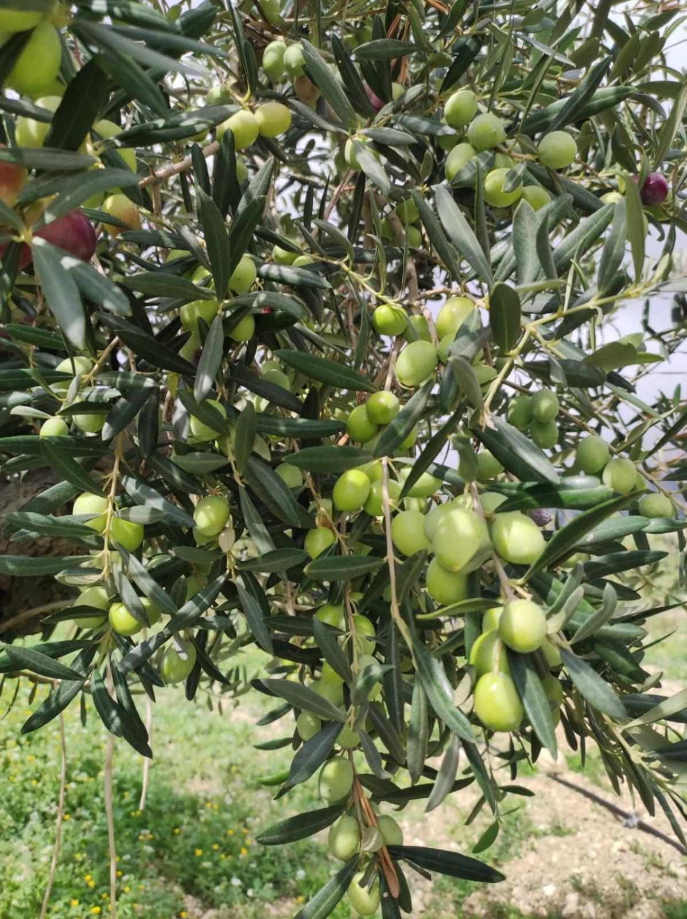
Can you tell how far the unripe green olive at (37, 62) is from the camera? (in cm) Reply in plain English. The unripe green olive at (37, 62) has a depth from the camera of 28.8 centimetres.
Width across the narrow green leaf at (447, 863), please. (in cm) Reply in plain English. For the narrow green leaf at (447, 863), the width is 1.0 centimetres.
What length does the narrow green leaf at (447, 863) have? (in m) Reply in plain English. Measured along its longest side, the narrow green leaf at (447, 863) is about 0.055 metres.
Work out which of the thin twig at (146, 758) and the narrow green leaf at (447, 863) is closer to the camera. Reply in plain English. Out of the thin twig at (146, 758) and the narrow green leaf at (447, 863), closest to the camera is the narrow green leaf.
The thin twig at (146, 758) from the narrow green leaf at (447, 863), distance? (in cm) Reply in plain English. Straight-line distance, the thin twig at (146, 758) to the narrow green leaf at (447, 863): 19.0 centimetres.
